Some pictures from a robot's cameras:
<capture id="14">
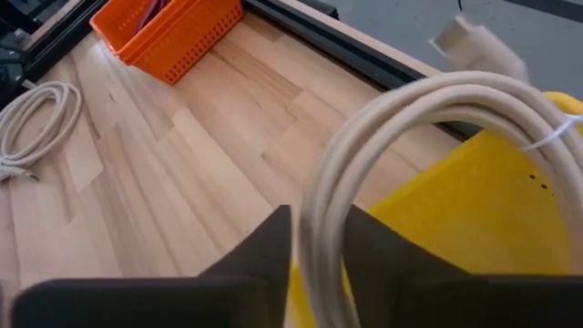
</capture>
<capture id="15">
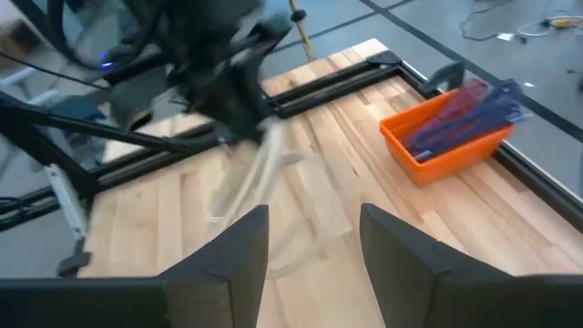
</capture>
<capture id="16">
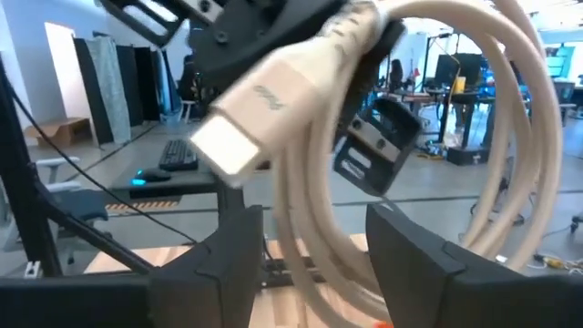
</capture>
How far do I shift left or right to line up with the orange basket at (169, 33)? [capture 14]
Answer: left 0.136 m
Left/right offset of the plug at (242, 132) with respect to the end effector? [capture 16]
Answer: left 0.022 m
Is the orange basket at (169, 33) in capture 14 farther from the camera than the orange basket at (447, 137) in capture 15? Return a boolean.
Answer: false
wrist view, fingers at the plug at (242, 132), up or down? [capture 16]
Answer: up
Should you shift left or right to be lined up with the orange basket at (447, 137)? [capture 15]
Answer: right
